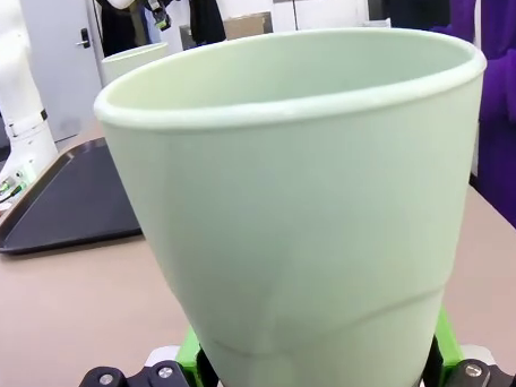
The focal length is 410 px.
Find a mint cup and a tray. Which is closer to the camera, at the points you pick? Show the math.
Mint cup: at (294, 164), depth ≈ 5.5 cm
Tray: at (76, 206), depth ≈ 44.4 cm
Depths: 5.5 < 44.4
Closer: mint cup
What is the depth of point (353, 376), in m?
0.085
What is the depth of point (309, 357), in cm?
7.9
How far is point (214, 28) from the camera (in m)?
3.595
